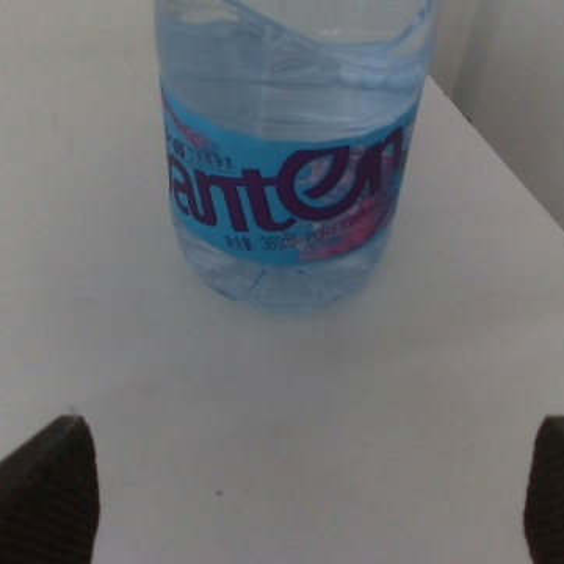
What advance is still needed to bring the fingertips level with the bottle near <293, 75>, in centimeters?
Approx. 5.4 centimeters.
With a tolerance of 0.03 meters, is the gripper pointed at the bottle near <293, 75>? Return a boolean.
false
